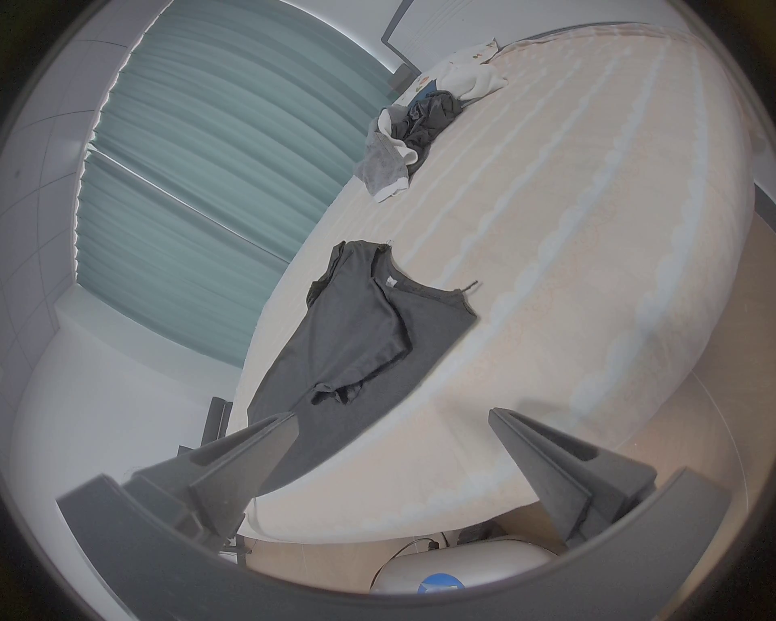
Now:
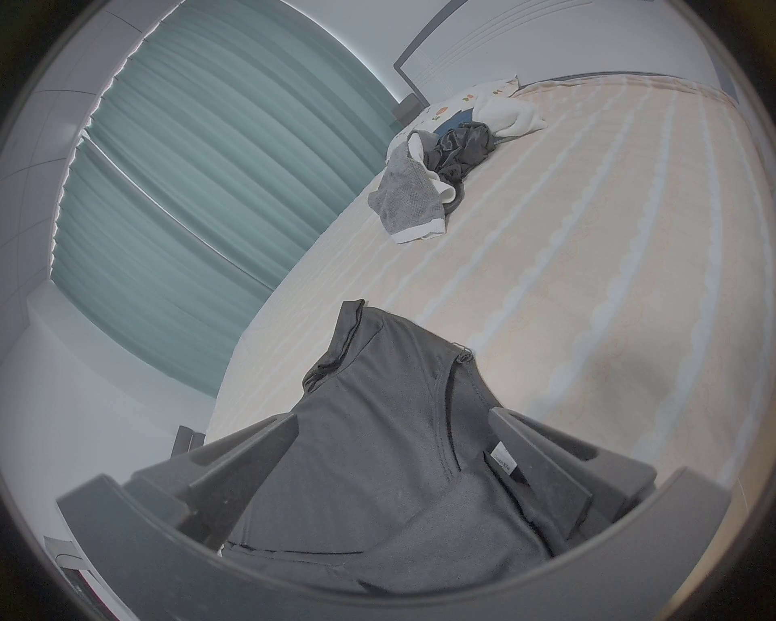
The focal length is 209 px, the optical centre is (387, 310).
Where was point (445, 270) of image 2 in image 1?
[400, 215]
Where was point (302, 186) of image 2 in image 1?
[307, 163]
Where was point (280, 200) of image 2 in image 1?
[288, 178]
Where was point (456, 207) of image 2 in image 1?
[419, 167]
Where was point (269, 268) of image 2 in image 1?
[284, 242]
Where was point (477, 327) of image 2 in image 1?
[409, 247]
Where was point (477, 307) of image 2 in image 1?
[412, 235]
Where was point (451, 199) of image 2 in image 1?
[414, 161]
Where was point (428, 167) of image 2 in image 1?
[395, 137]
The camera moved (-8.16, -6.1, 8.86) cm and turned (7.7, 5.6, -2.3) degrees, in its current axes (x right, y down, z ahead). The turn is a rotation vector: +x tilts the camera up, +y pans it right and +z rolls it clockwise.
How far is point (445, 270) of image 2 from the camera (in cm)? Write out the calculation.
In image 1: (400, 215)
Lens distortion: small
Corrected for the turn = (400, 215) rotated by (-7.7, -5.6, 2.3) degrees = (382, 247)
Parallax in x = 382 - 445 = -63 px
Pixels from centre = 382 - 387 = -5 px
Depth = (focal length * move right - pixels from centre * move ahead) / parallax = (209 * (-8.16) - (-5) * 8.86) / (-63) = (-1705.44 - (-44.3)) / (-63) = -1661.14 / (-63) = 26.4 cm
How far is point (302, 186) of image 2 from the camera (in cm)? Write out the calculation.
In image 1: (307, 163)
Lens distortion: too large to triangulate
Estimated depth: about 127.7 cm
